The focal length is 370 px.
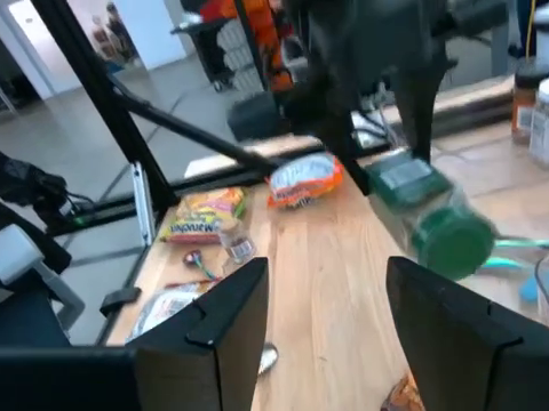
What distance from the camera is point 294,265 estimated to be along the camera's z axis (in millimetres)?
498

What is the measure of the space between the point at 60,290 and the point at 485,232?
4.183ft

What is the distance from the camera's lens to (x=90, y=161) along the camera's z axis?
3.669 meters

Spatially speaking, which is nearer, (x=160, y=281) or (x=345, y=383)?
(x=345, y=383)

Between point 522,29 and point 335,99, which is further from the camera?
point 522,29

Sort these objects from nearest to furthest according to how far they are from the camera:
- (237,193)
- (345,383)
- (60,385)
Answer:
(60,385), (345,383), (237,193)

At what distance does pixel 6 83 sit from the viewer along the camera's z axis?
5.179m

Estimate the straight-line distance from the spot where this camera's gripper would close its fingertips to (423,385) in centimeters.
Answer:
3.9

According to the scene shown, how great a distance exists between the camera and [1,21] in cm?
494.9

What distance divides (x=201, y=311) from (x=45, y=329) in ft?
3.977

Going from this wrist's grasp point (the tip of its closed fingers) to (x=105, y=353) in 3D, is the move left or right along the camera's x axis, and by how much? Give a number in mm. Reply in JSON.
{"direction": "left", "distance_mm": 32}

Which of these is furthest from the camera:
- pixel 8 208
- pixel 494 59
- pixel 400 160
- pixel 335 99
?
pixel 494 59

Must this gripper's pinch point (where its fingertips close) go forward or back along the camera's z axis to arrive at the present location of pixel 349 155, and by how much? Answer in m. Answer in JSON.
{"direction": "forward", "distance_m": 0.153}

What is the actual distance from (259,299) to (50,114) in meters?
6.524

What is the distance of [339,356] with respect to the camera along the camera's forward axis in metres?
0.368

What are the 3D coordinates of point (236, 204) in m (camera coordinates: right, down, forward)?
(-0.062, -0.001, 0.615)

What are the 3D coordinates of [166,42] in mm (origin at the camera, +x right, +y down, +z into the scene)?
(-1432, -2166, 4982)

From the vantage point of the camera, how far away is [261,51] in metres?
2.421

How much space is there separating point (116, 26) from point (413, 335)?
5733 millimetres

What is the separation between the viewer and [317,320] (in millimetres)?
413

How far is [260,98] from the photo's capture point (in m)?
0.238

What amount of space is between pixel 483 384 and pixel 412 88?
213 millimetres

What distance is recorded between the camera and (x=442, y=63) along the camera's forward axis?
22.5 cm

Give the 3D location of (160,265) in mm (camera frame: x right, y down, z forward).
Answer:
(-180, 95, 595)

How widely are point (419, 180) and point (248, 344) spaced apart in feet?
0.609

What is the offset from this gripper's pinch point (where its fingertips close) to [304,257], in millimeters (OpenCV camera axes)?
(26, 52, 395)

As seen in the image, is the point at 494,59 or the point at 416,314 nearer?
the point at 416,314
